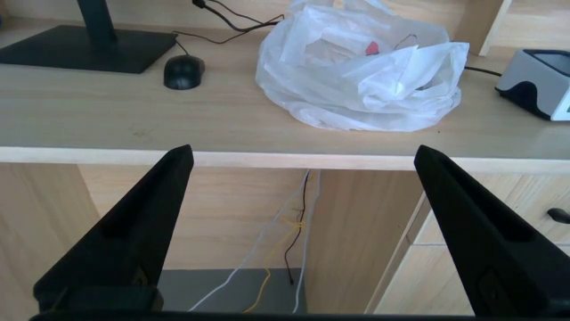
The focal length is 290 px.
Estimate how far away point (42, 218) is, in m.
0.738
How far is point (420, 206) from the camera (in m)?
0.389
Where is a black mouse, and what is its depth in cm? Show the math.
Pixel: (184, 67)
Edges: (164, 72), (203, 72)
Apparent size = 203 - 164 = 39 px
Real size ≈ 5.3 cm
Depth = focal length · real size / apparent size = 290 · 5.3 / 39 = 39.4 cm
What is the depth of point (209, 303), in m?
1.126
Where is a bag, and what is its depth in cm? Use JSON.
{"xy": [361, 66], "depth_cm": 25.0}
